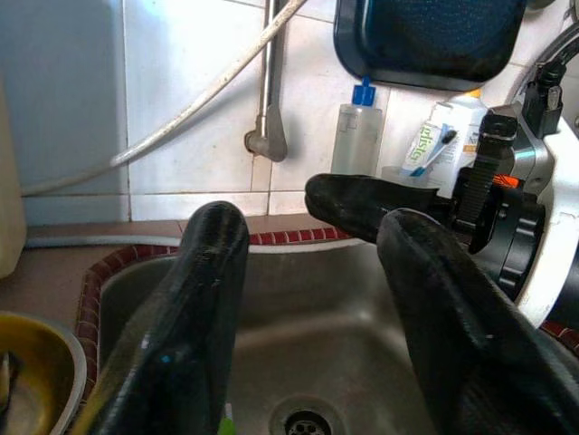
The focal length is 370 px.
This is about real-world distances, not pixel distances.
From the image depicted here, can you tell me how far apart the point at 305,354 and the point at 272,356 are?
4.6 cm

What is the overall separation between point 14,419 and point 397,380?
1.368 feet

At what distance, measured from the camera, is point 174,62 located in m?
0.436

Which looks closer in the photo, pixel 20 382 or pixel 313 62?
pixel 20 382

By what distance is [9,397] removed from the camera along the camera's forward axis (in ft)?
0.705

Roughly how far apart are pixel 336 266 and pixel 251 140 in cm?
21.1

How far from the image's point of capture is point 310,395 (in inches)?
17.77

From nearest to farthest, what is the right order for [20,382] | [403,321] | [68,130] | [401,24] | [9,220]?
1. [403,321]
2. [20,382]
3. [9,220]
4. [68,130]
5. [401,24]

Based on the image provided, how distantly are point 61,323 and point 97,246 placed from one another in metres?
0.139

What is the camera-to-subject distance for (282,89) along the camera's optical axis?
1.659 feet

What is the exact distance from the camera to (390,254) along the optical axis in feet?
0.320

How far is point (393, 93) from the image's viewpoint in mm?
587

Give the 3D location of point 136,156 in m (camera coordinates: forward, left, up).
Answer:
(0.448, 0.193, 0.075)

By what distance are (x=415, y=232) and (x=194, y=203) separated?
44.5 centimetres

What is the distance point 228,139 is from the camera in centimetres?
49.3

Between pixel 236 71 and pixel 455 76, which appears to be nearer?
pixel 236 71

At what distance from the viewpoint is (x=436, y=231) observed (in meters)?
0.086

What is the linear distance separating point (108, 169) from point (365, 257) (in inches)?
14.09

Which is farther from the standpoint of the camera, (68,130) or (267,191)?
(267,191)

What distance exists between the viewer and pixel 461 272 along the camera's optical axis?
2.77 inches

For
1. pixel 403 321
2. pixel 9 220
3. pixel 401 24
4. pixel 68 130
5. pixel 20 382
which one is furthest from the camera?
pixel 401 24

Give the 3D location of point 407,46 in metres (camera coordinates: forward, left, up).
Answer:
(0.502, -0.157, 0.234)

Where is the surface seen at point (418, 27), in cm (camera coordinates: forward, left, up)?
(49.6, -17.0, 25.8)
